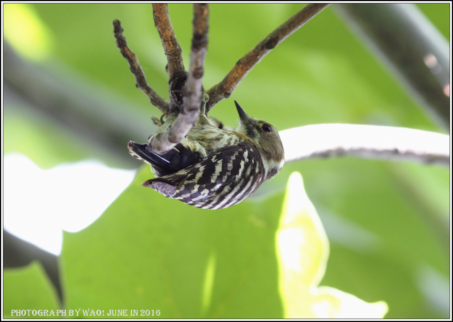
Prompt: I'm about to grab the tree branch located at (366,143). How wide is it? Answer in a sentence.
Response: A grasp on the tree branch located at (366,143) requires a jaw opening of about 2.4 cm.

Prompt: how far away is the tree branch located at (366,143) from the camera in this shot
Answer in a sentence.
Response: The estimated depth of the tree branch located at (366,143) from the camera is 35.1 cm.

